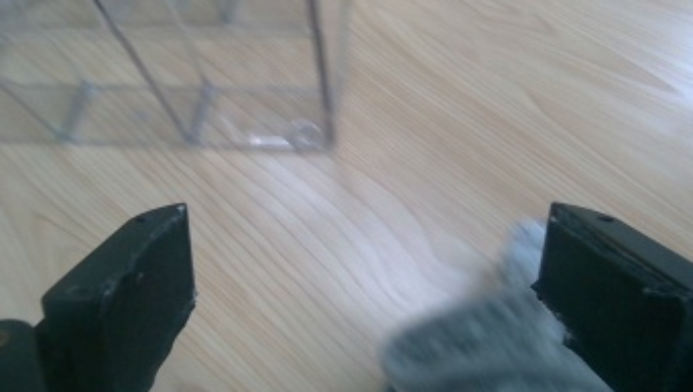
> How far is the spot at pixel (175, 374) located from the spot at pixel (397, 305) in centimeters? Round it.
10 cm
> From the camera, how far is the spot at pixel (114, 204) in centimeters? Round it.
23 cm
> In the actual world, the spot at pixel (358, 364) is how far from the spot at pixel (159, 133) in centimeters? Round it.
17 cm
